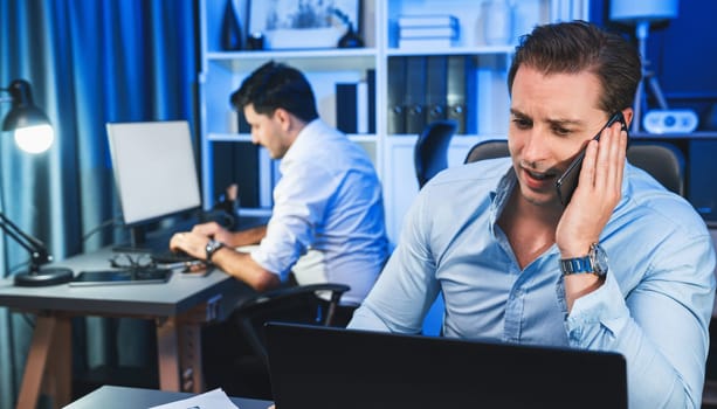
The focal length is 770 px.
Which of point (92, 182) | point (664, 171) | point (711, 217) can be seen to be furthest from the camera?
point (711, 217)

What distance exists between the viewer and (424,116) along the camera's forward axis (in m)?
3.49

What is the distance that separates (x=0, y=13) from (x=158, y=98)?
3.01 feet

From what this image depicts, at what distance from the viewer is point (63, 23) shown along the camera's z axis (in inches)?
110

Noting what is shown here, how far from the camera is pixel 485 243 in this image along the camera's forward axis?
1448mm

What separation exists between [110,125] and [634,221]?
5.79 ft

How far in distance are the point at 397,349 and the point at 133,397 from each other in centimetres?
60

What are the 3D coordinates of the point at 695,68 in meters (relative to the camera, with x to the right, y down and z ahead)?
(1.76, -0.71, 4.03)

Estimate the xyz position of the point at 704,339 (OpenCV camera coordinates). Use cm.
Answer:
(54, 21, 120)

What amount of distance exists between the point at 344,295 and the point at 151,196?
0.77 metres

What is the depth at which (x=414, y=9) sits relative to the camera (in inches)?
149

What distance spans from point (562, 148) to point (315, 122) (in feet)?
4.95

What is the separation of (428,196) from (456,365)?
773 millimetres

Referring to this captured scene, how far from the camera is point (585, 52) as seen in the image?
50.0 inches

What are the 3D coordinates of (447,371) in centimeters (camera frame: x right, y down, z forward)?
(9, 17, 79)

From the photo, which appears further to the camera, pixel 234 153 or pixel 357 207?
pixel 234 153

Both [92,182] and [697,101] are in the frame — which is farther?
[697,101]

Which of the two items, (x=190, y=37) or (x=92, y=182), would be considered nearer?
(x=92, y=182)

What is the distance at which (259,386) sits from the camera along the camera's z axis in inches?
87.0

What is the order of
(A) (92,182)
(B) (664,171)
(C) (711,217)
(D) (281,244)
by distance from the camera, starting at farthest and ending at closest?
(C) (711,217), (A) (92,182), (D) (281,244), (B) (664,171)

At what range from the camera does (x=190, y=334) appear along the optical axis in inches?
101

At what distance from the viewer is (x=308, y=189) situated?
8.15 feet

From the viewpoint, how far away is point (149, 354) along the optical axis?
3.26 meters
